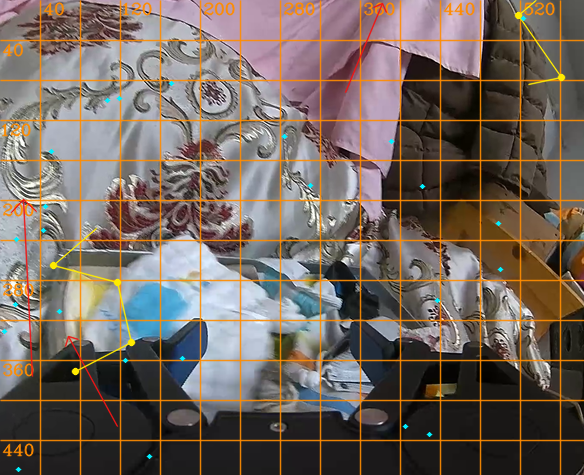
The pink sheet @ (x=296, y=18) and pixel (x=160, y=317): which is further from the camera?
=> The pink sheet @ (x=296, y=18).
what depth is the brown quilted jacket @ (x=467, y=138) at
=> 574 mm.
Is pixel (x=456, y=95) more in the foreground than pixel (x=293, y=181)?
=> No.
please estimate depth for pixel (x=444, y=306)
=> 395 mm.
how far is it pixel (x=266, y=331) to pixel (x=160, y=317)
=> 64 mm.
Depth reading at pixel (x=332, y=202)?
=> 418 mm.
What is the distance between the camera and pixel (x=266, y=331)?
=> 188 mm.
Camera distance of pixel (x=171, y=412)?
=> 59 mm.
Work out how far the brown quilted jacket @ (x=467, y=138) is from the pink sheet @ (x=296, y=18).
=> 485 mm.
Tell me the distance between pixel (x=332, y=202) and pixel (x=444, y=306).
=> 211 mm.
